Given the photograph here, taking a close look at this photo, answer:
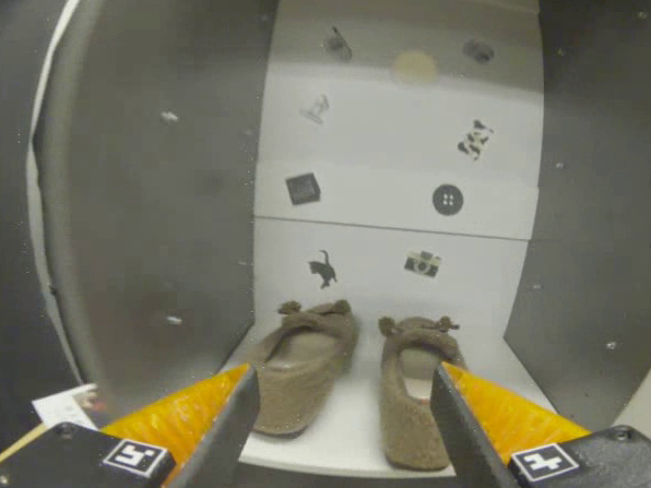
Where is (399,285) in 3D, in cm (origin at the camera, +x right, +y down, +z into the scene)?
(9.0, 5.9, 42.3)

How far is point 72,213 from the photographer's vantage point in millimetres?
138

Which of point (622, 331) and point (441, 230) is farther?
point (441, 230)

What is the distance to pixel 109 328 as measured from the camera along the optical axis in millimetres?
170

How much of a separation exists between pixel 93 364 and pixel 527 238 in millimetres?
455

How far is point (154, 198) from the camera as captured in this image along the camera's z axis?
8.28 inches

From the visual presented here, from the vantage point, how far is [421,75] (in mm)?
368

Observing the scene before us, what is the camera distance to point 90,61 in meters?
0.119

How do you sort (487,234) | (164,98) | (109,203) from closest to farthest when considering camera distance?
(109,203) → (164,98) → (487,234)

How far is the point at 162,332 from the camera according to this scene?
8.96 inches

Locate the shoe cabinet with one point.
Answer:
(160, 166)

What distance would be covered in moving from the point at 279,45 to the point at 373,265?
0.344m

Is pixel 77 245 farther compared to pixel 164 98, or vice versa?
pixel 164 98

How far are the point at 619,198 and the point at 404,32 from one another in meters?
0.336

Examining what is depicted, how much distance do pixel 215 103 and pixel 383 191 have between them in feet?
0.722

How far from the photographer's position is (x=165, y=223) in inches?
8.98

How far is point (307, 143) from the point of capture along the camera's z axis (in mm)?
401

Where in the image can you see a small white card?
[67,405]

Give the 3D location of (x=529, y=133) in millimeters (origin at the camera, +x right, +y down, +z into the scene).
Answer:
(250, -156, 362)
